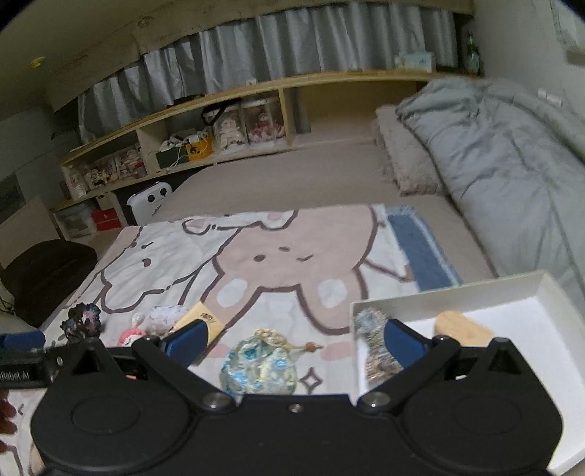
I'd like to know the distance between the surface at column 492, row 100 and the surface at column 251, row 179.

84.3cm

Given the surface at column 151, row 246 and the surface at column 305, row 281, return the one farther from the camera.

The surface at column 151, row 246

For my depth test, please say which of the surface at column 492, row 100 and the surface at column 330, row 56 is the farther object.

The surface at column 330, row 56

